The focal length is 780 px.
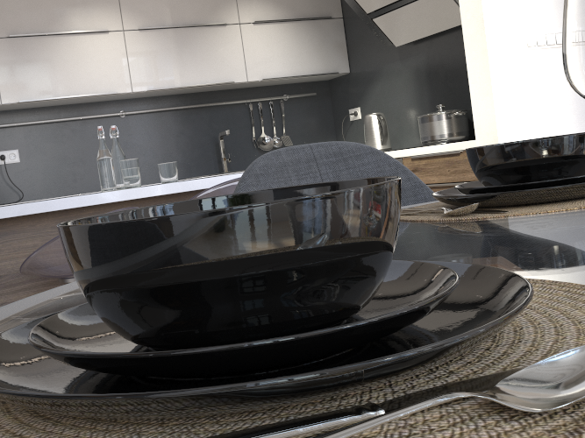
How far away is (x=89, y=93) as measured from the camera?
4809mm

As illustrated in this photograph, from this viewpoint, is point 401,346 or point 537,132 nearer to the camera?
point 401,346

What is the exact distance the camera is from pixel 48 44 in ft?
15.4

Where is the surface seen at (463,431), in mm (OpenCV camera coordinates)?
(51, 64, 239)

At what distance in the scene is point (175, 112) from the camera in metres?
5.41

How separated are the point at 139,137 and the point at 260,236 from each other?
16.8ft

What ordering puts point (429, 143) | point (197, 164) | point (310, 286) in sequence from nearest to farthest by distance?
point (310, 286) < point (429, 143) < point (197, 164)

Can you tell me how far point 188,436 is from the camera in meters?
0.26

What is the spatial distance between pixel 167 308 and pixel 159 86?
488 cm

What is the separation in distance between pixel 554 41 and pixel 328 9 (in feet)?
7.20

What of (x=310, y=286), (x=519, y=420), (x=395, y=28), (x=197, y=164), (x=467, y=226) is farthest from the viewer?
(x=197, y=164)

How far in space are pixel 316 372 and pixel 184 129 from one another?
5294 millimetres

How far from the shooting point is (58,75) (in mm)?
4723

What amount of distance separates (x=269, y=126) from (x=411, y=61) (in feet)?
3.96

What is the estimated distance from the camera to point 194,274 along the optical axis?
0.29 meters

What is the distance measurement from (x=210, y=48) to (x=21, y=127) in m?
1.35

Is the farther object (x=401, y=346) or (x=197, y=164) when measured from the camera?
(x=197, y=164)

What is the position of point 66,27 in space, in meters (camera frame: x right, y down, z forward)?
(-1.41, -1.19, 4.74)

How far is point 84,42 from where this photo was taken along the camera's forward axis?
480 centimetres

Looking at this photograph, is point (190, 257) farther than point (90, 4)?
No

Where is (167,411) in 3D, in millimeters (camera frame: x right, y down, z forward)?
(-40, 62, 250)

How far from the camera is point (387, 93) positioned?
210 inches

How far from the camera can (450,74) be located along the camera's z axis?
474cm
